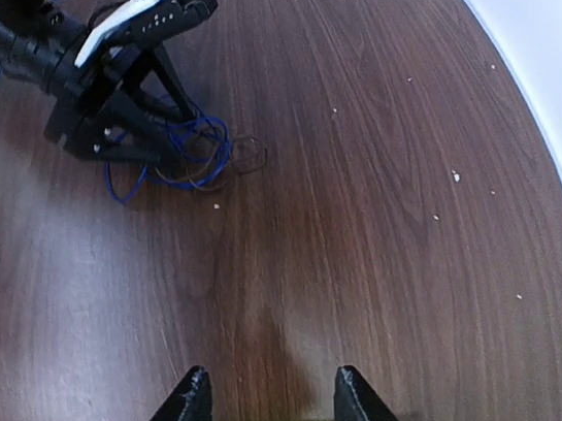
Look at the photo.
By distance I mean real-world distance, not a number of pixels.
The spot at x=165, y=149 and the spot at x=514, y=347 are 0.356 m apart.
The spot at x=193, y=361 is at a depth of 0.246 m.
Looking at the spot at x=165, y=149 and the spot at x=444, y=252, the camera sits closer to the spot at x=165, y=149.
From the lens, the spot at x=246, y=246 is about 0.283 m away.
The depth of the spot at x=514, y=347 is 0.267 m.
